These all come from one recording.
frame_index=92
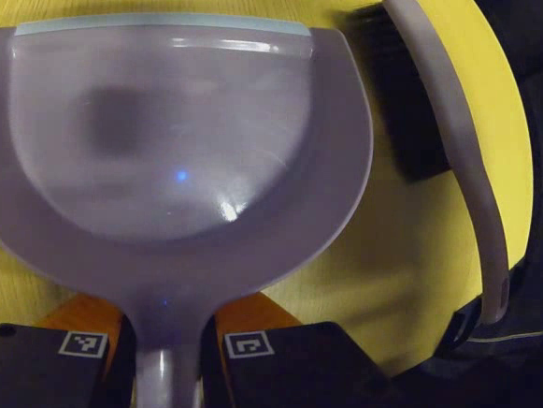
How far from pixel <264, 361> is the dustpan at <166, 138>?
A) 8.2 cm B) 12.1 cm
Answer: B
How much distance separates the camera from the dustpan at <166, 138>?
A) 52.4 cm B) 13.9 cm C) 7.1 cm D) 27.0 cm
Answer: B
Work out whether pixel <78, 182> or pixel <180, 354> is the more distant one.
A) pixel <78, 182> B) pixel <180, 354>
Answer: A
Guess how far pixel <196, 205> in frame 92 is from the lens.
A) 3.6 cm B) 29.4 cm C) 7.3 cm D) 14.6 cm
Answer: D
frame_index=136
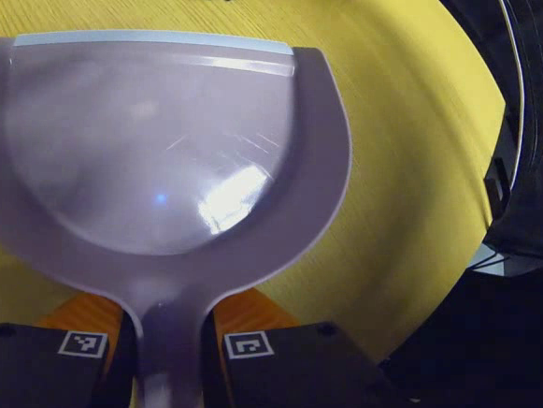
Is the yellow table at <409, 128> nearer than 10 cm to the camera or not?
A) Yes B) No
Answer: B
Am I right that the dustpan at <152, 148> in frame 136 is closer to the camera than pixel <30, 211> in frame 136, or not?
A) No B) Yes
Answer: A
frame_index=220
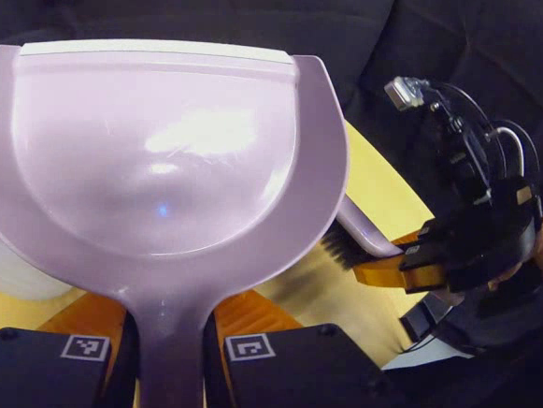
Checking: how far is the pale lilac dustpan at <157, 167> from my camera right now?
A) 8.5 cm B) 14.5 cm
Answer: B
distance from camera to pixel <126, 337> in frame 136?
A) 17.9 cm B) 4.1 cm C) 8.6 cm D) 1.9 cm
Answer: C
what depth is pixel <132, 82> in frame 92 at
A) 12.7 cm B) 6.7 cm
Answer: A
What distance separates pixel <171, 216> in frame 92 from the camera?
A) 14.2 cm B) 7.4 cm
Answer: A
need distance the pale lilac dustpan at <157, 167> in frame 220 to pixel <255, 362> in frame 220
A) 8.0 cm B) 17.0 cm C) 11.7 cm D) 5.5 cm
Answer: C
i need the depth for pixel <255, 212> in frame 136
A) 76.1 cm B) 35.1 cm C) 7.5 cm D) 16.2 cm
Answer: D
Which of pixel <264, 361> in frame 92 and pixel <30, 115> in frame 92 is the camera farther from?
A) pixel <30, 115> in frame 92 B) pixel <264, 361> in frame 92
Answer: A
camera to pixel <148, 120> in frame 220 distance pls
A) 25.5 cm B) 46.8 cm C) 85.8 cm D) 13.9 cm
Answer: D
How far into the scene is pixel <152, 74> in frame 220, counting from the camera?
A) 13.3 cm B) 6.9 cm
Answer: A
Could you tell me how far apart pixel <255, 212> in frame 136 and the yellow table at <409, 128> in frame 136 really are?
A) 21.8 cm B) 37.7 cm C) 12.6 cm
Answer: A
